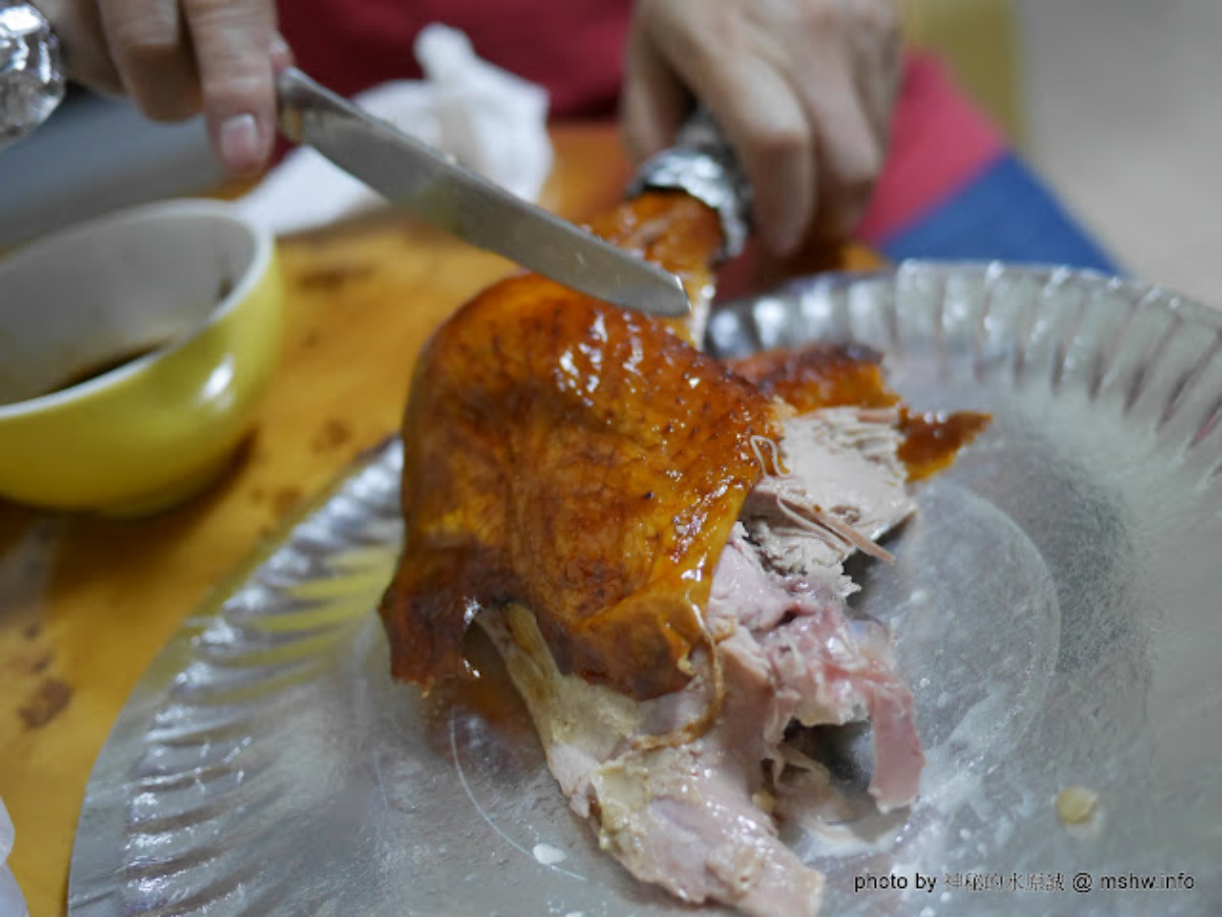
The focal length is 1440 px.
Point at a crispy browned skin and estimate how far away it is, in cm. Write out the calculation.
Position in the image: (598, 463)
Edge pixels: (392, 635), (862, 348)
Size in pixels = sqrt((862 - 392)^2 + (635 - 348)^2) = 551 px
Actual size ≈ 12.6 cm
Distance = focal length * actual size / size in pixels = 1440 * 12.6 / 551 = 32.9 cm
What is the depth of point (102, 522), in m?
0.42
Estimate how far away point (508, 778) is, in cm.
32.1
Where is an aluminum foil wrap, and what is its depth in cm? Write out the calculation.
Position in the image: (703, 176)
Edge pixels: (674, 142), (747, 230)
Size in pixels = sqrt((747 - 674)^2 + (230 - 142)^2) = 114 px
Actual size ≈ 3.2 cm
Distance = focal length * actual size / size in pixels = 1440 * 3.2 / 114 = 40.4 cm
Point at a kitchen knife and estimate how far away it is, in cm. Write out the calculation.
Position in the image: (468, 201)
Edge pixels: (277, 90), (686, 312)
Size in pixels = sqrt((686 - 277)^2 + (312 - 90)^2) = 465 px
Actual size ≈ 11.0 cm
Distance = focal length * actual size / size in pixels = 1440 * 11.0 / 465 = 34.1 cm
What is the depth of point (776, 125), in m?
0.40
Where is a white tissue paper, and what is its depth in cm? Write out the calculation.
Position in the image: (436, 119)
Edge pixels: (241, 207), (543, 88)
Size in pixels = sqrt((543 - 241)^2 + (207 - 88)^2) = 325 px
Actual size ≈ 11.7 cm
Distance = focal length * actual size / size in pixels = 1440 * 11.7 / 325 = 51.8 cm
